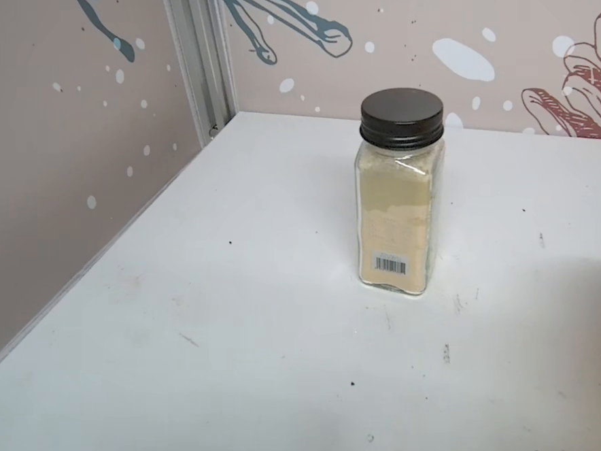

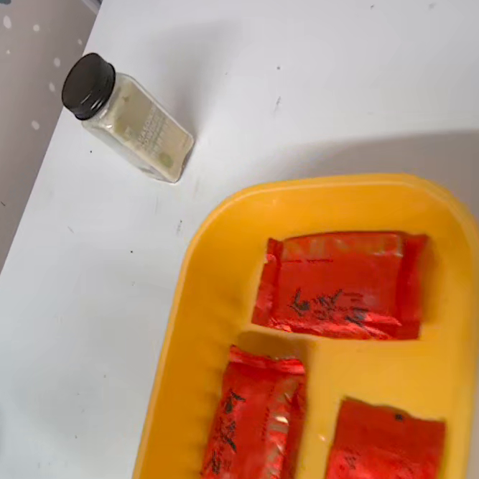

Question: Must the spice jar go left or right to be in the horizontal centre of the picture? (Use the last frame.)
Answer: right

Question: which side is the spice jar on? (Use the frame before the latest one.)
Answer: right

